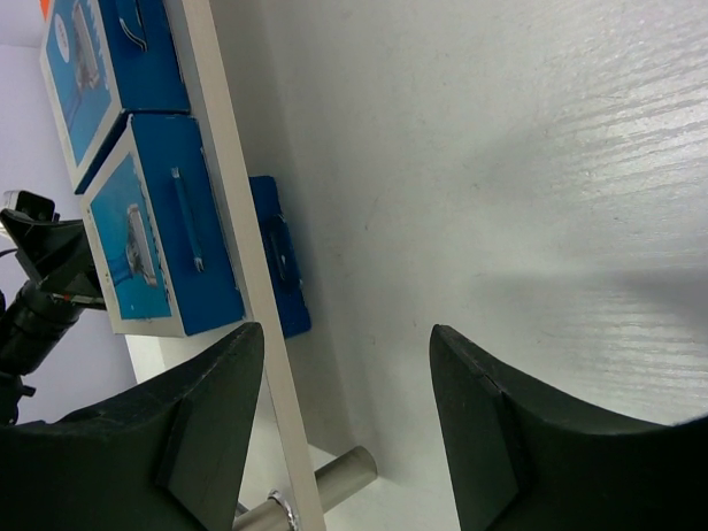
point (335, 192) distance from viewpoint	25.8cm
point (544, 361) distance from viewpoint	18.0cm
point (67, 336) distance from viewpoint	80.4cm
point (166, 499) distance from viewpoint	7.3cm
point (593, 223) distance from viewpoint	15.5cm
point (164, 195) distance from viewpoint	22.2cm
